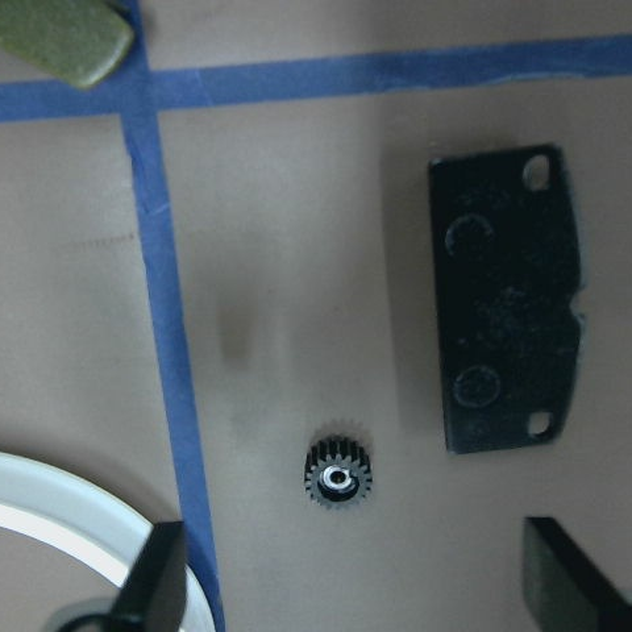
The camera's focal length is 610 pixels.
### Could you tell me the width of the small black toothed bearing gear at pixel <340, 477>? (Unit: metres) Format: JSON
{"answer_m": 0.021}

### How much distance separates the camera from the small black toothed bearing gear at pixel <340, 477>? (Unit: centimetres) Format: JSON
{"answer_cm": 19.8}

